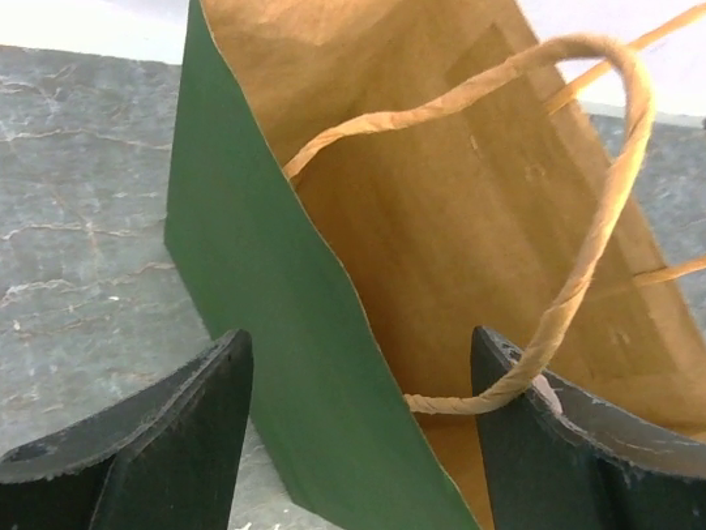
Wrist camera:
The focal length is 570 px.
What is the depth value of the surface at x=39, y=342?
Answer: It's 0.364 metres away.
Is the gap between the camera and the surface at x=410, y=93 smaller than 0.51 metres?
Answer: yes
Which one is farther, camera-wise: the surface at x=52, y=191 or the surface at x=209, y=4?
Answer: It would be the surface at x=52, y=191.
does the surface at x=188, y=253 sit further than 0.5 metres away from the lens
Answer: no
How far off is the surface at x=21, y=157 from whoever took this picture?
Answer: Around 0.389 metres.
distance from camera to the surface at x=0, y=315?
Answer: Maybe 0.360 metres.
